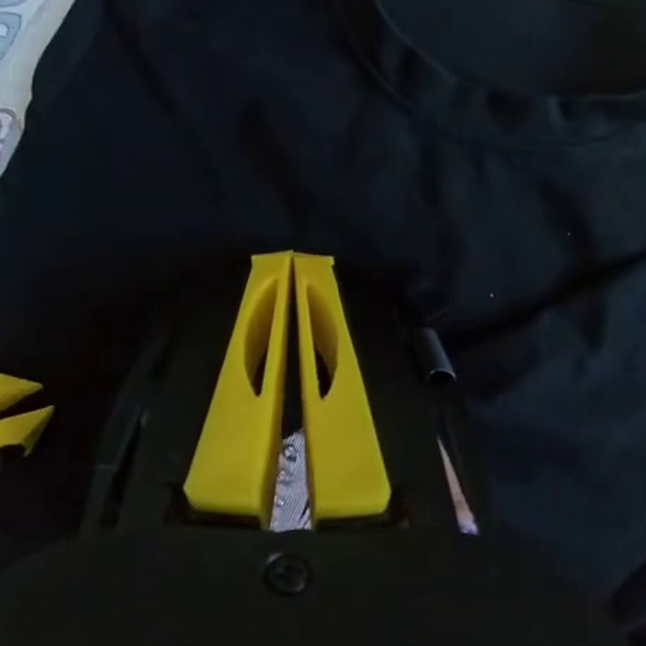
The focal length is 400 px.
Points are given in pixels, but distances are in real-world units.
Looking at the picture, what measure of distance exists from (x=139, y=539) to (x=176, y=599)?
1.1cm

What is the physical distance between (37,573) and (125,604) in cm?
1.5

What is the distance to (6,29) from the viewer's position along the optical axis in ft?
0.580

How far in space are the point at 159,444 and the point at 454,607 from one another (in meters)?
0.055

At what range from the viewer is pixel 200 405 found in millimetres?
75

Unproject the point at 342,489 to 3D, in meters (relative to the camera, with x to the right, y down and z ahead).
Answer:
(0.003, 0.028, 0.065)

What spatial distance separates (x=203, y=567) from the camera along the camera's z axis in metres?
0.049

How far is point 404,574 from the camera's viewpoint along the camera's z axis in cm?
5.0

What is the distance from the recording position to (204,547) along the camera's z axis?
2.00 inches

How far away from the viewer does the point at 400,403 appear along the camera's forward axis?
79 mm

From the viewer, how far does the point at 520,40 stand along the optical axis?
0.136m

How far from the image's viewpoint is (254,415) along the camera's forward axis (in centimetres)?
7.4

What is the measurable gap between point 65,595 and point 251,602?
2.7cm

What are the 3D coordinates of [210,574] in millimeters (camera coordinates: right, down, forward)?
(-15, 35, 48)

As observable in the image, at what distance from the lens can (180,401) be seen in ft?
0.247

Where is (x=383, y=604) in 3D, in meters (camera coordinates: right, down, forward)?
(0.009, 0.038, 0.047)
